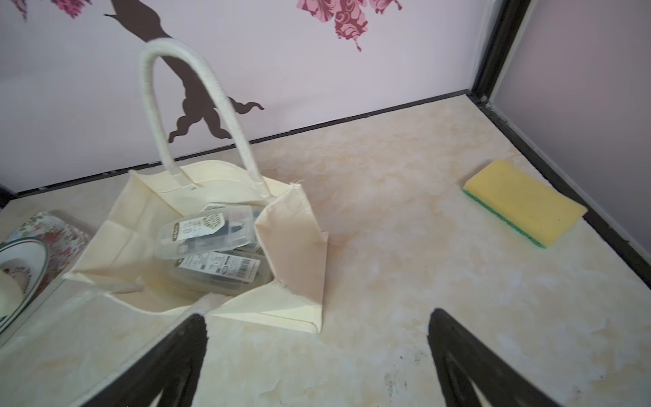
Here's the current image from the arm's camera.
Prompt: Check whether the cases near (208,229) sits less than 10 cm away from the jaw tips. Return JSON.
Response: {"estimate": false}

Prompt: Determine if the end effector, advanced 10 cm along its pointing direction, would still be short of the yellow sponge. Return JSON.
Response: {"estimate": true}

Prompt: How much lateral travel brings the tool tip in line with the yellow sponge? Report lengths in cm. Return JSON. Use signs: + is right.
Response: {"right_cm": 27.7}

